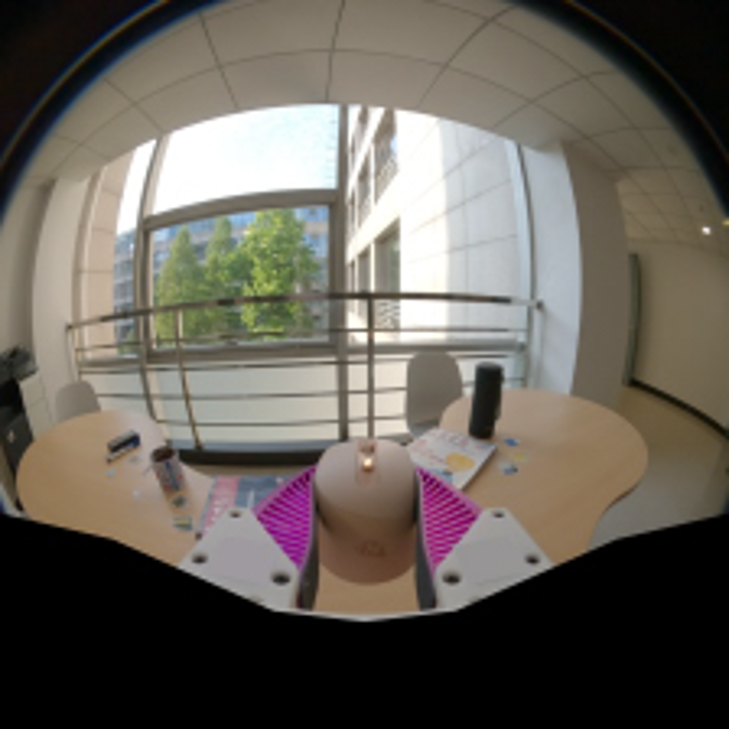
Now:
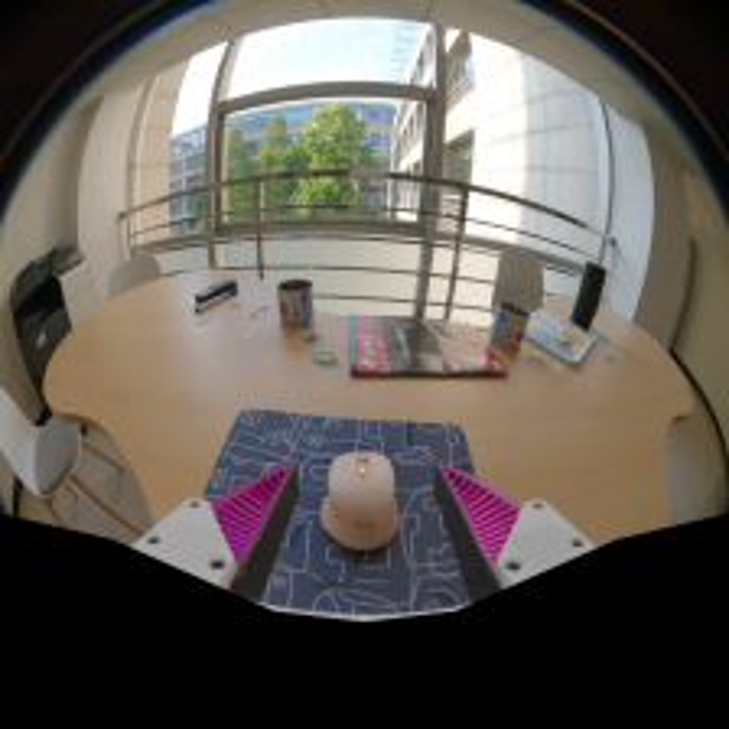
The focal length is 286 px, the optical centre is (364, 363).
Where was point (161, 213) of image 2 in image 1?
[100, 331]
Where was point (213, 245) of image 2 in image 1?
[145, 372]
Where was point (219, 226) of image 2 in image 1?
[150, 352]
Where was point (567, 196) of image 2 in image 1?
[488, 272]
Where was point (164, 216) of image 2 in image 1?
[103, 337]
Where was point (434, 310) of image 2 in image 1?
[358, 426]
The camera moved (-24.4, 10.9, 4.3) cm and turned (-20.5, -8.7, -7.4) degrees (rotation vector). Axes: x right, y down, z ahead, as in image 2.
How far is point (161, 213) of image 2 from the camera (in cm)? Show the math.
Match in image 1: (100, 331)
Lens distortion: too large to triangulate
Estimated depth ≈ 156.7 cm
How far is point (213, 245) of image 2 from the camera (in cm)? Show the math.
Match in image 1: (145, 372)
Lens distortion: too large to triangulate
Estimated depth ≈ 174.2 cm
